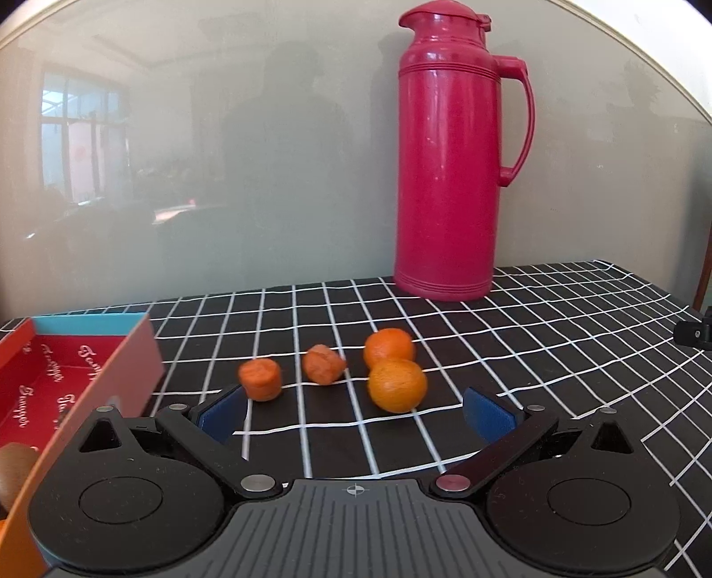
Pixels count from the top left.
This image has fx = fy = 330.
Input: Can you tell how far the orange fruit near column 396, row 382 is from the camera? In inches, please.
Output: It's roughly 8.1 in from the lens.
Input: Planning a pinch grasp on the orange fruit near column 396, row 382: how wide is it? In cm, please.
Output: Maybe 3.9 cm.
